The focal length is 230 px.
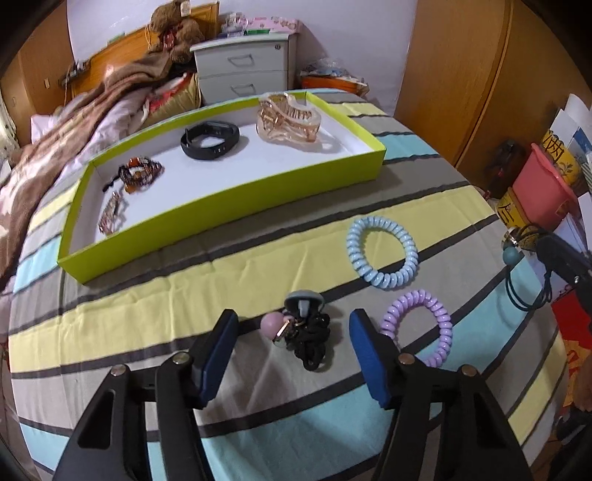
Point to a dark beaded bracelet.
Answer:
(141,174)

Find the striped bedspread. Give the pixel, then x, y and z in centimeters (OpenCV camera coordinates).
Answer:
(148, 318), at (-9.2, 4.1, 12.0)

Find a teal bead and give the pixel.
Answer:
(513, 255)

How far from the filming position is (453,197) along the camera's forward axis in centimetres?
18.3

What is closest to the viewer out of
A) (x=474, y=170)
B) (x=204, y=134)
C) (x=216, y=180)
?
(x=216, y=180)

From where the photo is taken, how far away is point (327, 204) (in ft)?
0.56

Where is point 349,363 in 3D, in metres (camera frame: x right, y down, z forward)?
(0.031, 0.059, 0.111)

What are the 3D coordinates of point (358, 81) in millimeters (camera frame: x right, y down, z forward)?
(346, -907, 900)

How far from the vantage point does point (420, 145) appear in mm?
230

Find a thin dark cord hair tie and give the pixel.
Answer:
(525, 285)

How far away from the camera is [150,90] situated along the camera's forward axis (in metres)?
0.60

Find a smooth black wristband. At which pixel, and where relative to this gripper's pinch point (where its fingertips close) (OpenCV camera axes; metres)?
(209, 140), offset (-0.092, -0.162, 0.088)

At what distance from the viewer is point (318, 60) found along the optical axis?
2.889 feet

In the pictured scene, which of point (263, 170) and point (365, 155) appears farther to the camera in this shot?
point (263, 170)

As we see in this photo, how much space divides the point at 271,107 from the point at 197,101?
882 millimetres

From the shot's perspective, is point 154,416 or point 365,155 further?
point 365,155

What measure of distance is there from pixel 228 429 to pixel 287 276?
0.10 m

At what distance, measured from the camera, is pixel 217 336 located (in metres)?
0.09

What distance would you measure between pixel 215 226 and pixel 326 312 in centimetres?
9.6

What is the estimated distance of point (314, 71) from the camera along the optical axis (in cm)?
92.3

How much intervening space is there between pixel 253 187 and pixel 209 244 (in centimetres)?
4.9

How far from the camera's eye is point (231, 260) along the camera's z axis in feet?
0.47

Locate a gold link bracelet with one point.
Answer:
(111,217)
